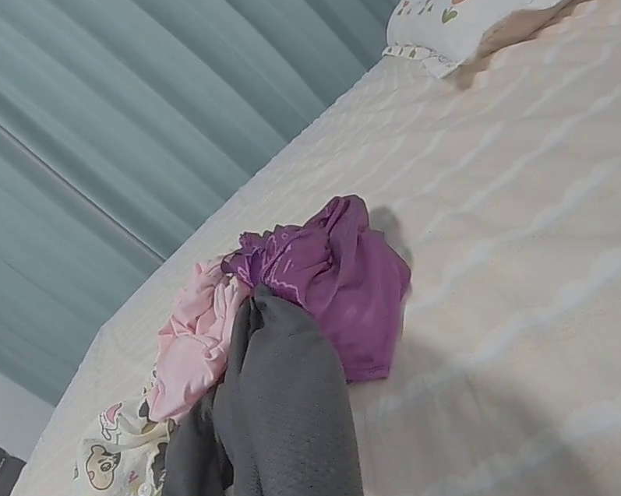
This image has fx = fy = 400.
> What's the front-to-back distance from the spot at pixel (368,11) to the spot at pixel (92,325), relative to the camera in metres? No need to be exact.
0.7
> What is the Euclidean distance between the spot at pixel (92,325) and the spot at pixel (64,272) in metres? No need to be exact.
0.4
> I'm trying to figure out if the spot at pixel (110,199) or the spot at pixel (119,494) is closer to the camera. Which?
spot at pixel (119,494)
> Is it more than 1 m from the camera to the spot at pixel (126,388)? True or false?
False.
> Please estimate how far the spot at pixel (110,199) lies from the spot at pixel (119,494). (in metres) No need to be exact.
1.6
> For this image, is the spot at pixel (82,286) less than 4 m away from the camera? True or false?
True.
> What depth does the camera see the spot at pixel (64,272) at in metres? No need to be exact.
1.9
